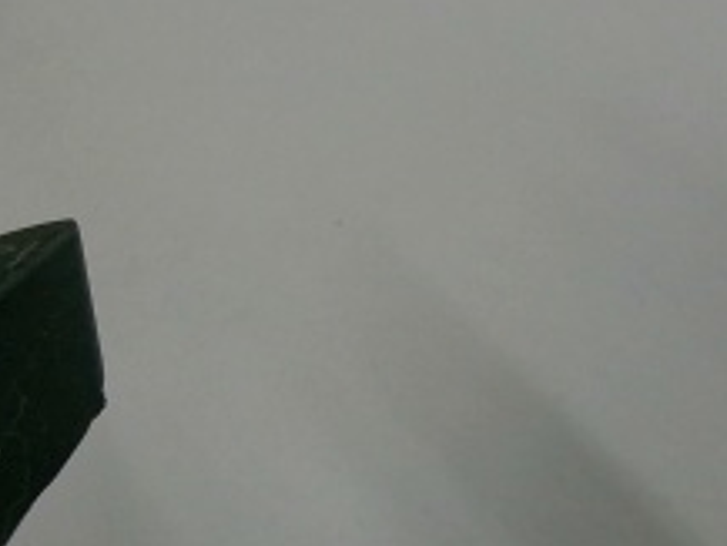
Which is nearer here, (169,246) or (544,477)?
(544,477)

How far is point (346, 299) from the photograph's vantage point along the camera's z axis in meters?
0.179

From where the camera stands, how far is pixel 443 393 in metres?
0.162

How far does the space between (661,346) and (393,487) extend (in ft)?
0.218

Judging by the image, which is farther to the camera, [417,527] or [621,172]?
[621,172]

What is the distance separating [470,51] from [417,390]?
0.357 ft

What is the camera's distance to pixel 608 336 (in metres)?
0.162

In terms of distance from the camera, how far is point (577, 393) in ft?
0.513

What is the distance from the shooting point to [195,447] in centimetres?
16.6

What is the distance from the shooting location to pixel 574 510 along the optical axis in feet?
0.473

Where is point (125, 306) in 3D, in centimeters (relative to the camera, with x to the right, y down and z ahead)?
(-6.0, 0.8, 18.9)

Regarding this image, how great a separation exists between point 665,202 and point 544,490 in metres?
0.079

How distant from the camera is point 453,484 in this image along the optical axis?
15.1 centimetres

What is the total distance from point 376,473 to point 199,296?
0.065m

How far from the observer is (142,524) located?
0.521ft

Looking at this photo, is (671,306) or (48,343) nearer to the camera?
(48,343)

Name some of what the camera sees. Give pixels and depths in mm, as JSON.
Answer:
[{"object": "bare table", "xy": [450, 139], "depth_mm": 200}]

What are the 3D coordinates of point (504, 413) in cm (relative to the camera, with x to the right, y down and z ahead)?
(3.1, 3.0, 15.7)
